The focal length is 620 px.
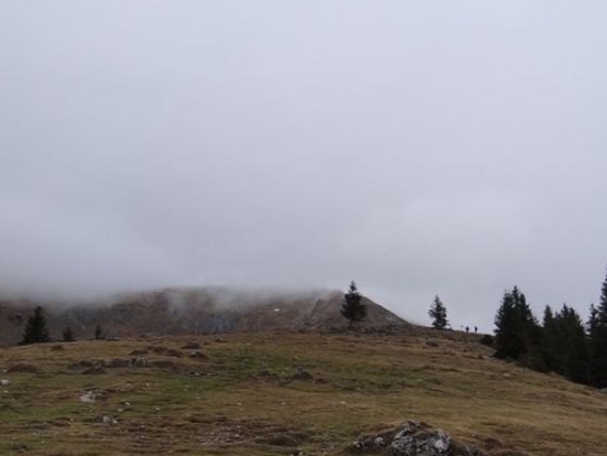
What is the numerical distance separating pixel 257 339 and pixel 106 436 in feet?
135

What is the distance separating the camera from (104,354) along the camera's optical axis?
5479 centimetres

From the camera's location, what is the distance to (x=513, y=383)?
54638mm

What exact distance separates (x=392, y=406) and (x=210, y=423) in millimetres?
12616

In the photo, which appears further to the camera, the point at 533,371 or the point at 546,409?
the point at 533,371

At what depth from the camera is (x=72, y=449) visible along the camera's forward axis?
2703 centimetres

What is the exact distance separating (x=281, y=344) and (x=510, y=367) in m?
24.8

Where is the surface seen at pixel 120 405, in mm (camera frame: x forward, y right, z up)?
(37174, -11247, -11021)

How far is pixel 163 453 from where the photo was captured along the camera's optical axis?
2768 cm

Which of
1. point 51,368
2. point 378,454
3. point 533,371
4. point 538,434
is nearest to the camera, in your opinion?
point 378,454

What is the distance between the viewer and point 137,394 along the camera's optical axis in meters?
40.3

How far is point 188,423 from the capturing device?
109ft

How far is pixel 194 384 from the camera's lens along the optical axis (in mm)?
44876

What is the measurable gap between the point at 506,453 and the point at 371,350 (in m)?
41.4

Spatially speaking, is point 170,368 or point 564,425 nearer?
point 564,425

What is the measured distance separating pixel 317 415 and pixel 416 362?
28557 mm

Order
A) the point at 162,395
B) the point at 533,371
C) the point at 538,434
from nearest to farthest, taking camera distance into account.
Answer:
the point at 538,434 → the point at 162,395 → the point at 533,371

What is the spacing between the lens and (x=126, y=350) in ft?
187

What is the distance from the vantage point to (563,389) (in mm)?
55937

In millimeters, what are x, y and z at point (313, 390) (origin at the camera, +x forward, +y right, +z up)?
(45655, 736, -12301)

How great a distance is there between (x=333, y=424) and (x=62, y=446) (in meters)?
14.2

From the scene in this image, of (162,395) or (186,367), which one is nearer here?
(162,395)

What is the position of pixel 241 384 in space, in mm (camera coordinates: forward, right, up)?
(46359, -4707, -12078)
